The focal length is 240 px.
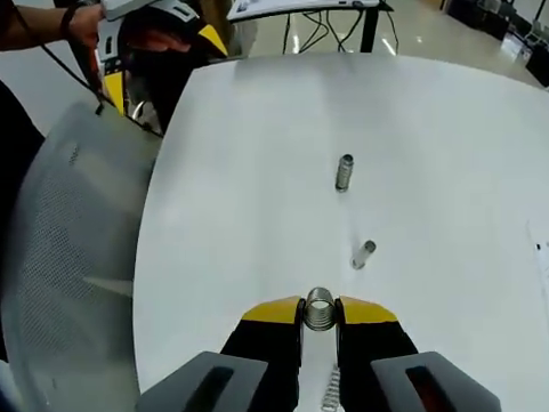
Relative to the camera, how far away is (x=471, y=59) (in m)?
1.707

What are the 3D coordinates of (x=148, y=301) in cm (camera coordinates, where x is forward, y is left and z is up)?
(25.1, 15.7, -11.6)

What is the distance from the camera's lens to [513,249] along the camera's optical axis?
0.675ft

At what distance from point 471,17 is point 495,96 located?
4.544m

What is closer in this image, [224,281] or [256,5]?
[224,281]

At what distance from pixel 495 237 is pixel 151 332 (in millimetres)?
455

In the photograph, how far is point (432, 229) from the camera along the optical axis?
0.244 m

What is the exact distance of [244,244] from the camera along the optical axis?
0.882 feet

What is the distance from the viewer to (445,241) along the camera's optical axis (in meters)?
0.234

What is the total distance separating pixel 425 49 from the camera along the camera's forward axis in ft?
5.871

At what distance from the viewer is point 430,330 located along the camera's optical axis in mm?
193

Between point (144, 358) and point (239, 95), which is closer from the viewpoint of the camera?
point (144, 358)

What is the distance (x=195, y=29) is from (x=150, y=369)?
0.390 meters

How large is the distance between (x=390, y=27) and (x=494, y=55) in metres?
1.734

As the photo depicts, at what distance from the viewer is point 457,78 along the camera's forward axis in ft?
1.243

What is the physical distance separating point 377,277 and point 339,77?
35.7 cm

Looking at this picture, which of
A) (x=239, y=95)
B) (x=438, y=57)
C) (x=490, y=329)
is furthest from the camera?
(x=438, y=57)

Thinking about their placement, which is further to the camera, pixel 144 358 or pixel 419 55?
pixel 419 55

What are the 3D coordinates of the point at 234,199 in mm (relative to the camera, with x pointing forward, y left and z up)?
(298, 50, 8)

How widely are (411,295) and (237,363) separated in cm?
22.6

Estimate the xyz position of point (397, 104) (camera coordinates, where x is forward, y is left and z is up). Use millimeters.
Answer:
(345, -204, 174)

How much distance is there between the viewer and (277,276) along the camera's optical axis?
0.248m

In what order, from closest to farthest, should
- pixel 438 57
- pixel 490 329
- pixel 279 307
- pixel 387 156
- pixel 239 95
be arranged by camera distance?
pixel 279 307 → pixel 490 329 → pixel 387 156 → pixel 239 95 → pixel 438 57
